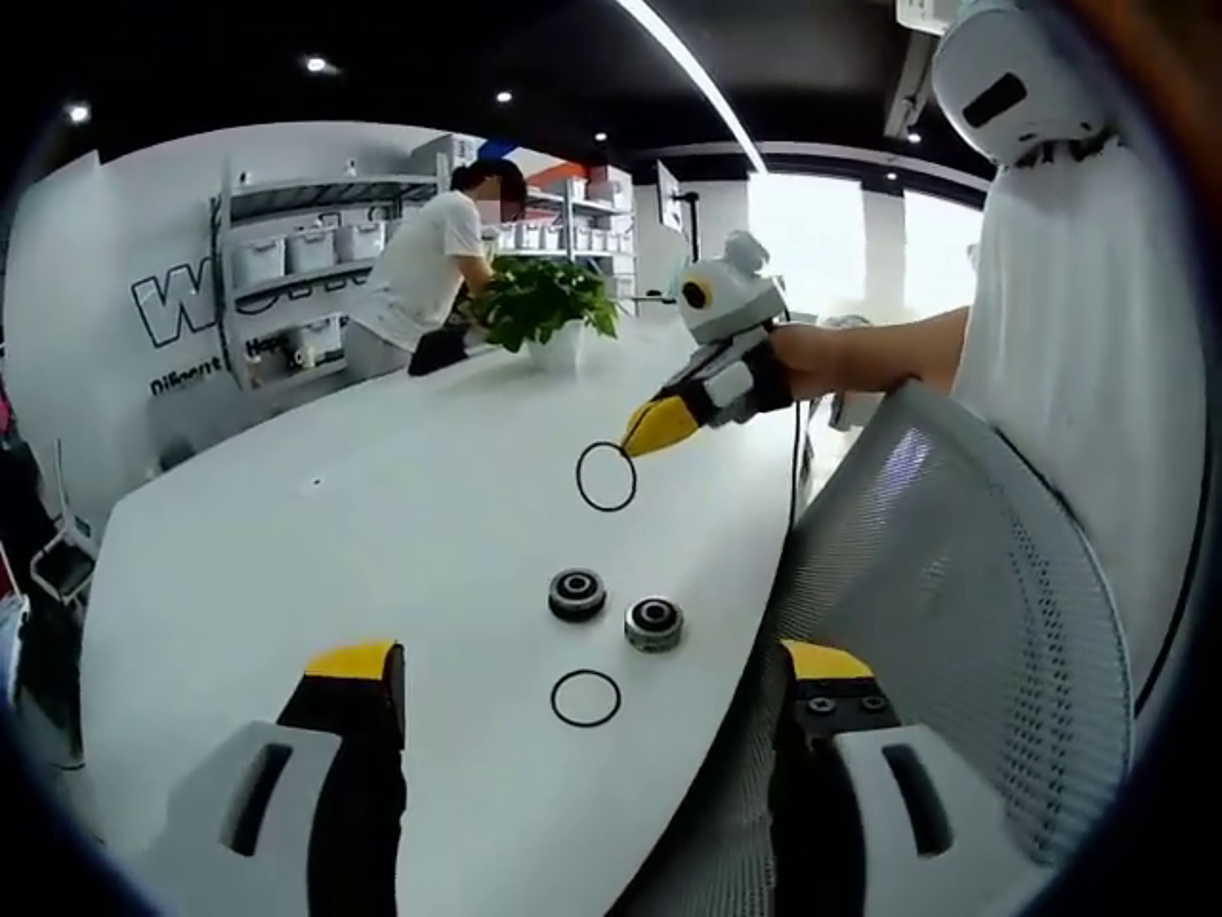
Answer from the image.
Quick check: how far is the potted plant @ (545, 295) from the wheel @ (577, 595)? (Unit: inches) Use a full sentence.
The vector from the potted plant @ (545, 295) to the wheel @ (577, 595) has a length of 29.6 inches.
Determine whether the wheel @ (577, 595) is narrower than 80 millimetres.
yes
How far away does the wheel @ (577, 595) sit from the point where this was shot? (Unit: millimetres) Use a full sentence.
Relative to the camera, the wheel @ (577, 595) sits at a depth of 287 millimetres.
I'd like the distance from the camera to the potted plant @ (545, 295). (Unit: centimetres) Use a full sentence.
The potted plant @ (545, 295) lies at roughly 85.5 centimetres from the camera.
